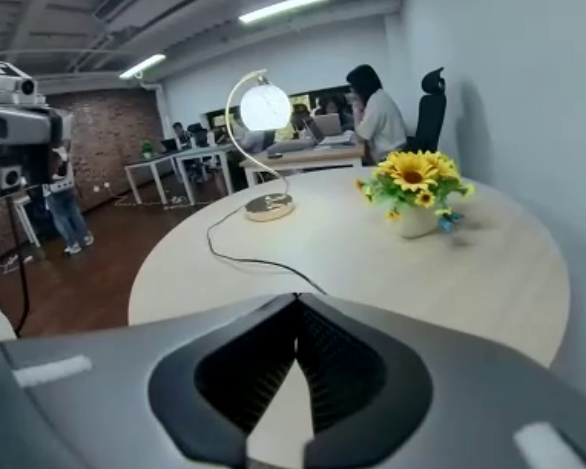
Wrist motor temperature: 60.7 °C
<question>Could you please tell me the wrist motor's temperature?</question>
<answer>The wrist motor's temperature is 60.7 °C.</answer>
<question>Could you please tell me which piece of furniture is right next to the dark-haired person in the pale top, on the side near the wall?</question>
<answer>A black high-backed chair is next to the person.</answer>
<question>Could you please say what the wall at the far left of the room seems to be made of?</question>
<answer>The wall seems to be made of brick.</answer>
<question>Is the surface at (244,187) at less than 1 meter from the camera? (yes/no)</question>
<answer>no</answer>
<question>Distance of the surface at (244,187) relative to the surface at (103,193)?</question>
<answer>It comes to 3.33 meters.</answer>
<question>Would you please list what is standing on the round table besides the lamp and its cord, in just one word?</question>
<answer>Flowers</answer>
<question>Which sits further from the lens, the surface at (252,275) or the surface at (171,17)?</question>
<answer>The surface at (171,17) lies farther out.</answer>
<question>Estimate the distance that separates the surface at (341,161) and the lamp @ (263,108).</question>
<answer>approx 0.79 meters</answer>
